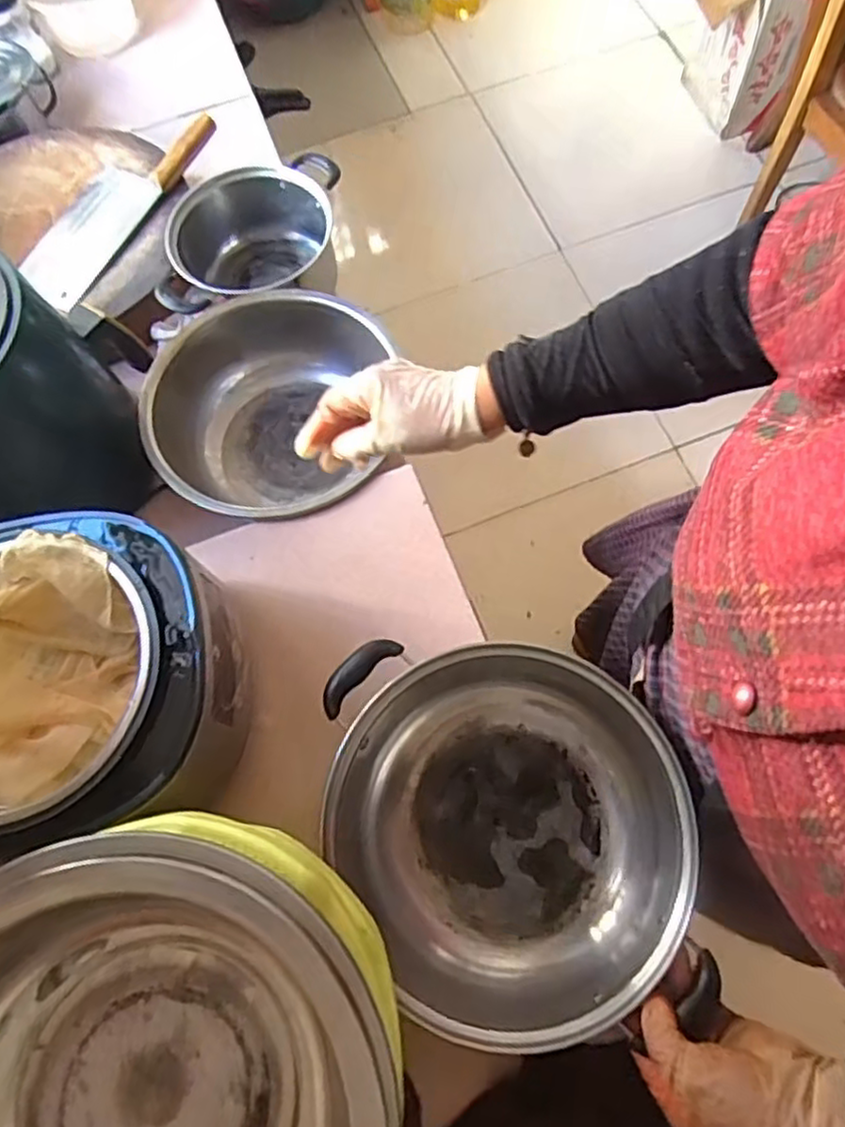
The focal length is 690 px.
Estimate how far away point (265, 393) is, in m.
0.734
